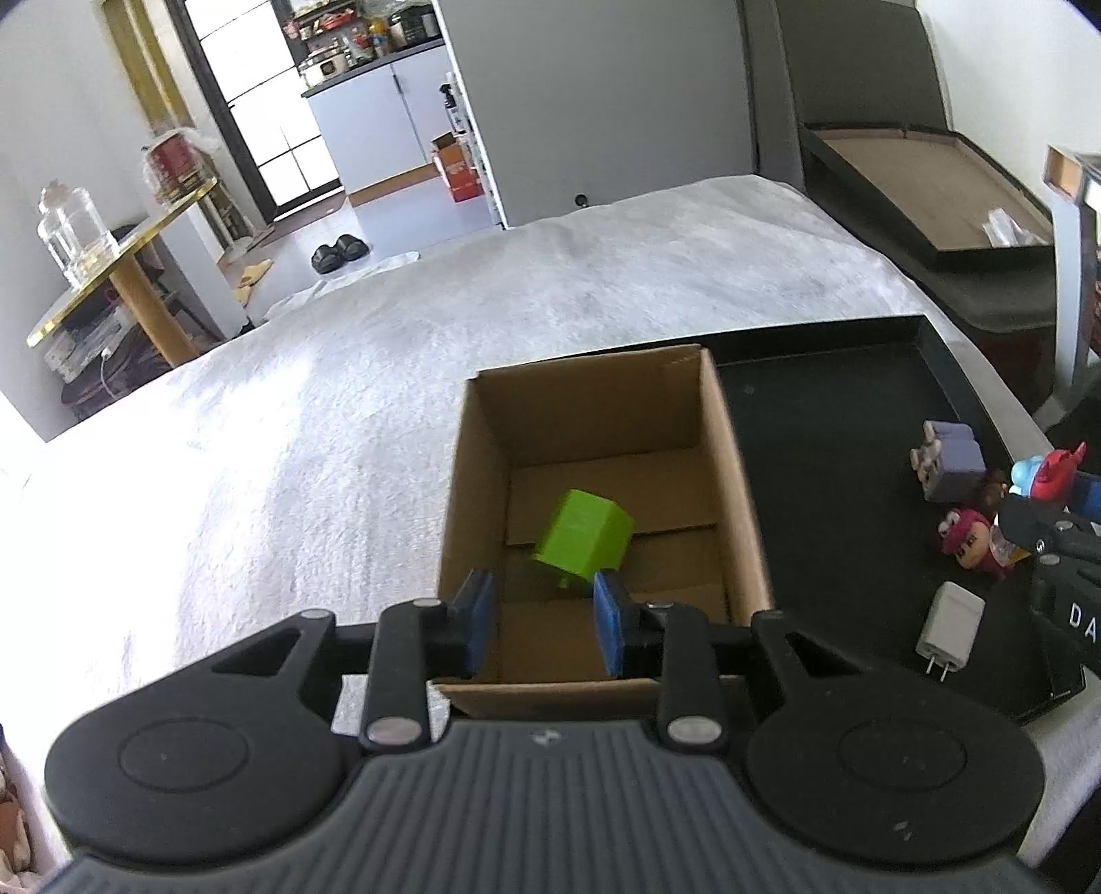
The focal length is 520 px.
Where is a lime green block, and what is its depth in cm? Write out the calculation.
Location: (590, 532)
Endpoints: (570, 574), (603, 498)
Size in the image = √((603 - 570)² + (574 - 498)²) = 83 px
Real size ≈ 4.7 cm
Distance from the camera = focal length · real size / size in the image = 520 · 4.7 / 83 = 29.4 cm
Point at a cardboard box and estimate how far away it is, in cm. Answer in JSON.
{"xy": [636, 430], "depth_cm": 33.8}
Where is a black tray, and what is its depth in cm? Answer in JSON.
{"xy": [831, 405], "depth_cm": 35.2}
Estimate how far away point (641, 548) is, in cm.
31.4
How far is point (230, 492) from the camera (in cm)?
46.3
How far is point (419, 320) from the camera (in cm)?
58.3
